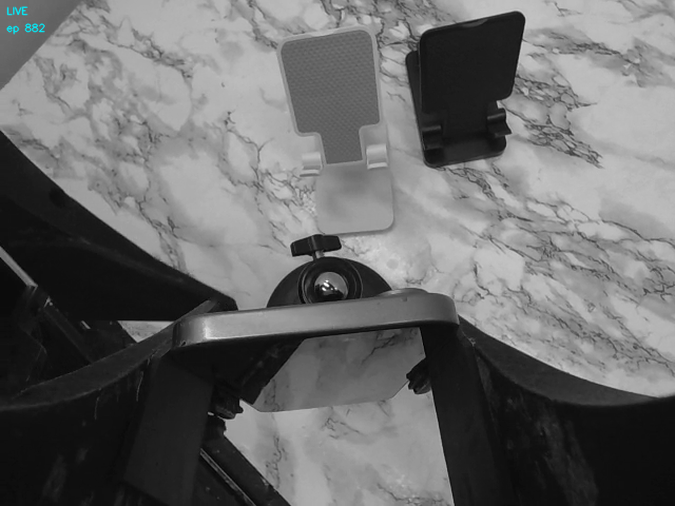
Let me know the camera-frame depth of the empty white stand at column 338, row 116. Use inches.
About 11.5 inches
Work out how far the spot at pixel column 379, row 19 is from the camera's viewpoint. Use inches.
About 15.8 inches
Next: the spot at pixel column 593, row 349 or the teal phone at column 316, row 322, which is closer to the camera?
The teal phone at column 316, row 322
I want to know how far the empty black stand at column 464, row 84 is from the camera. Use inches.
About 11.9 inches
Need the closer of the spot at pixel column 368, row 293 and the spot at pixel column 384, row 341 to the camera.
The spot at pixel column 384, row 341
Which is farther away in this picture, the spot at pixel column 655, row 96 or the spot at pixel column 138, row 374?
The spot at pixel column 655, row 96
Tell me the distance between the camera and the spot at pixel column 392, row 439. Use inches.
About 12.9 inches
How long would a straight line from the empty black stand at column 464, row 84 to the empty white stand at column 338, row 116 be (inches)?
About 3.8 inches
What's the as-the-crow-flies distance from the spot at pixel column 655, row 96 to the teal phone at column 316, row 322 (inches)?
About 15.6 inches
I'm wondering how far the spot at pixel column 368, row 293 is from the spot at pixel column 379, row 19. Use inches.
About 13.2 inches
